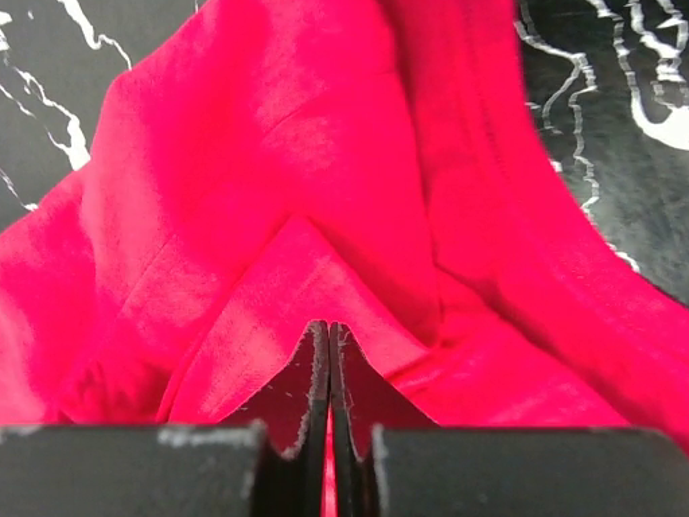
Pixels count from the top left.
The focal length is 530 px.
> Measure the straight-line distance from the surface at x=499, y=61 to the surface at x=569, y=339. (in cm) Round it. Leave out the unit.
10
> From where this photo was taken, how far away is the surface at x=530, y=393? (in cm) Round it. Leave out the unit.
18
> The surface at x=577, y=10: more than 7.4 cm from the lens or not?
yes
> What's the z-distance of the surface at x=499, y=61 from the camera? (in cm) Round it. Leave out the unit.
18
